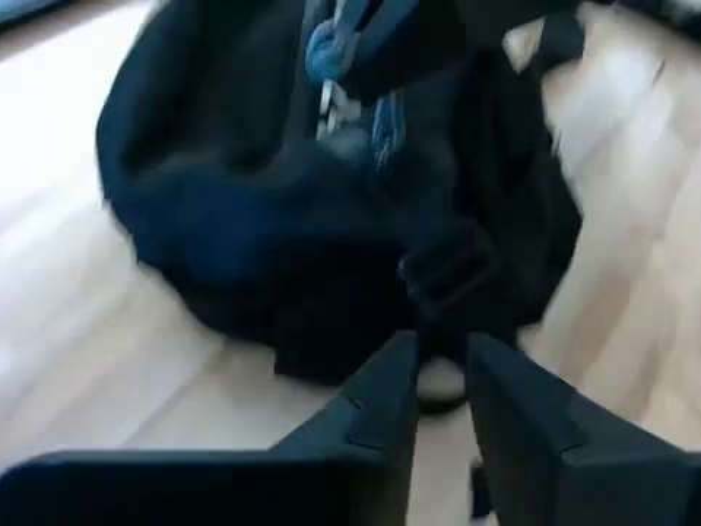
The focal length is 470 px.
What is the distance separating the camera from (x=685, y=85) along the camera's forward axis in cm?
52.5

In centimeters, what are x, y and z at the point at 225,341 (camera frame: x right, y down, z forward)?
(-8.4, 5.3, 33.2)

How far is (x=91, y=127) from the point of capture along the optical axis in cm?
42.1

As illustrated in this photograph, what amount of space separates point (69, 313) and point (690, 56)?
72.5cm

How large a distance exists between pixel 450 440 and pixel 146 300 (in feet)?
0.75

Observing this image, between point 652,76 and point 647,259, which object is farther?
point 652,76

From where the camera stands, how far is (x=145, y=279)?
1.158 feet

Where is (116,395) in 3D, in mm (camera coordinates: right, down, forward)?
(-147, 83, 312)

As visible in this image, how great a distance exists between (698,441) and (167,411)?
36.7cm

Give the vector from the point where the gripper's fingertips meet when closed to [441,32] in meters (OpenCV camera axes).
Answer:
(0.004, -0.084, 0.022)

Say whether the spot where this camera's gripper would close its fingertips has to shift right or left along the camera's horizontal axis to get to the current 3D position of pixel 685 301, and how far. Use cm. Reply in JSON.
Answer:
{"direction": "right", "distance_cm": 26.3}

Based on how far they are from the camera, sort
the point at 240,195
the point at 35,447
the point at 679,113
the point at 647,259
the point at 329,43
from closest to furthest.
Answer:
the point at 329,43
the point at 240,195
the point at 35,447
the point at 647,259
the point at 679,113

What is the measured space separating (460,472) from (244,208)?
213 millimetres

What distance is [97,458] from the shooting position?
0.04 metres

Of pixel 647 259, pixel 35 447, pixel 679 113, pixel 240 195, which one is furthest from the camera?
pixel 679 113

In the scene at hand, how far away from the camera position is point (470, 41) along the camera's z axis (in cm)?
13.5

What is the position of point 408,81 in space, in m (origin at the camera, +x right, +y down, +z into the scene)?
(0.017, -0.053, 0.138)

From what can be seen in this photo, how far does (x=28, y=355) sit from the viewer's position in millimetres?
323

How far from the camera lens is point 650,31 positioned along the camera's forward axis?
580 mm

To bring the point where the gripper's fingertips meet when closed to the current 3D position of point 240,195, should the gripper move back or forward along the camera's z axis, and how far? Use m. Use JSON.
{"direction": "forward", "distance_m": 0.106}

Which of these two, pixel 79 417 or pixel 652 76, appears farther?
pixel 652 76

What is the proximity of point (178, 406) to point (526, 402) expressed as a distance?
11.28 inches

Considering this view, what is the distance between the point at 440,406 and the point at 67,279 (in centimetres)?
27.2

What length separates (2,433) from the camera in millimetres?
300

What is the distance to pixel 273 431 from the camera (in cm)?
30.4

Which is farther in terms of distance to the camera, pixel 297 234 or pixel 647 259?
pixel 647 259

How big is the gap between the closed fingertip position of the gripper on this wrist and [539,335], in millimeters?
272
